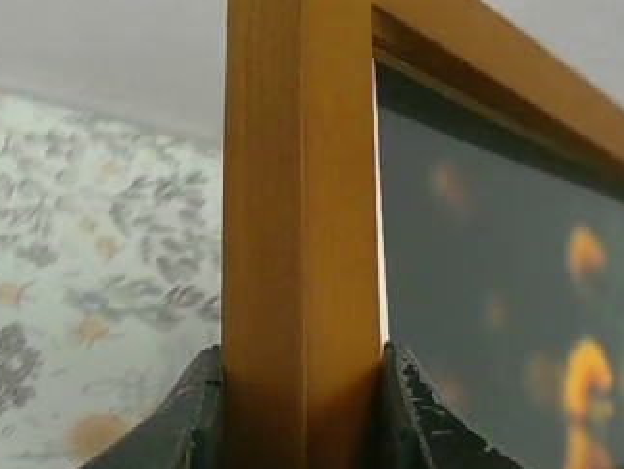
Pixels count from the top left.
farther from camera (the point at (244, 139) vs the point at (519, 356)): The point at (519, 356)
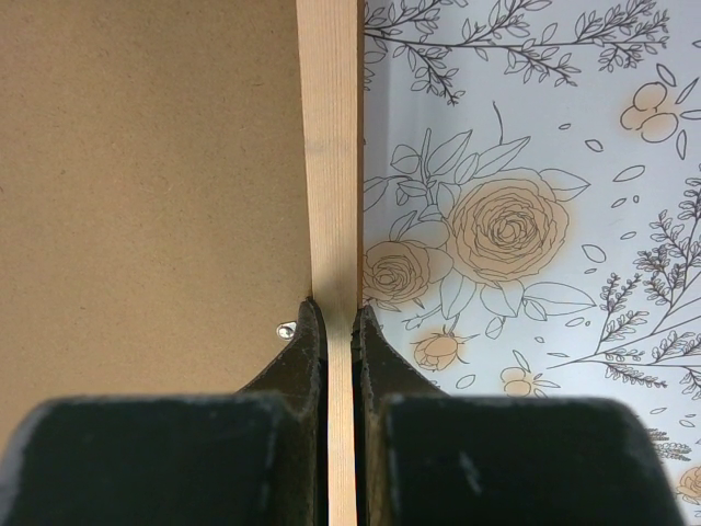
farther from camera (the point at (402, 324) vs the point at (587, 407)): The point at (402, 324)
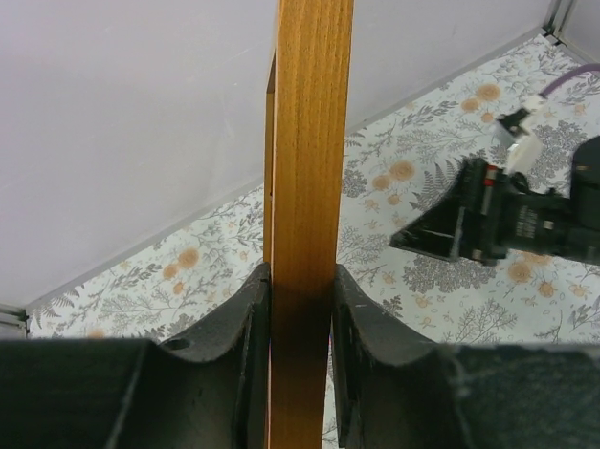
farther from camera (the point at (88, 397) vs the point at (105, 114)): The point at (105, 114)
